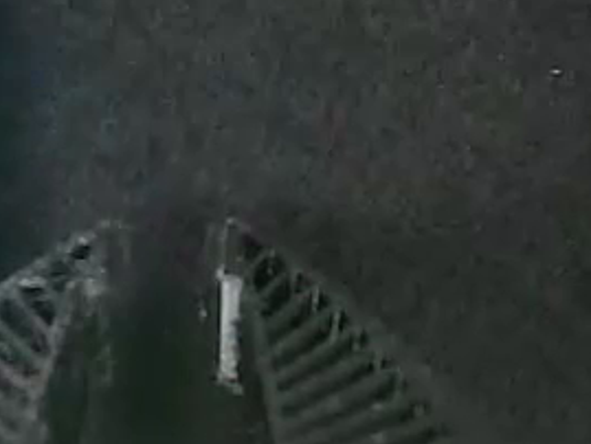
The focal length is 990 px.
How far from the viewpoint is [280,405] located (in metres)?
0.105

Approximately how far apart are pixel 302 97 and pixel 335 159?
1.0 cm

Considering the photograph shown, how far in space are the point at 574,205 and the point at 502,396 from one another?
0.031 m

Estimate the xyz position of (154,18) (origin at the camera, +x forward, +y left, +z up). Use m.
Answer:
(0.139, 0.020, 0.029)

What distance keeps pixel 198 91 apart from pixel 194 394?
4.3cm

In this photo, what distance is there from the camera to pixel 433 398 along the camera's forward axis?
104 millimetres

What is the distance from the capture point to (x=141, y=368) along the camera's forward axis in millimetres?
138

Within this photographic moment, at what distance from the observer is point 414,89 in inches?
5.80

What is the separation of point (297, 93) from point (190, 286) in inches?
1.26

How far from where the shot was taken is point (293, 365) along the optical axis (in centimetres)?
11.0

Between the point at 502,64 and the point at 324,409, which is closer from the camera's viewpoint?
the point at 324,409

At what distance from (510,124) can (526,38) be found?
1.3 centimetres

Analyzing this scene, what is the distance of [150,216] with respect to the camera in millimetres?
141

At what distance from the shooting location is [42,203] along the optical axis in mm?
137

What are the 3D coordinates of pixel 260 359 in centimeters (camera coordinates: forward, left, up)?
(11.1, 0.4, -1.5)

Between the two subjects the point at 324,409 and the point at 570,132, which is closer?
the point at 324,409

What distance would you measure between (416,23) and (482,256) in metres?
0.036

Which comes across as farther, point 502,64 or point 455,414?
point 502,64

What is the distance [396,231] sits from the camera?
0.487 feet

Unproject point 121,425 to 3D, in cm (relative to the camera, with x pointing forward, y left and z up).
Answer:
(14.0, 2.4, -2.8)

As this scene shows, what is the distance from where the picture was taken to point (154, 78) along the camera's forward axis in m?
0.139
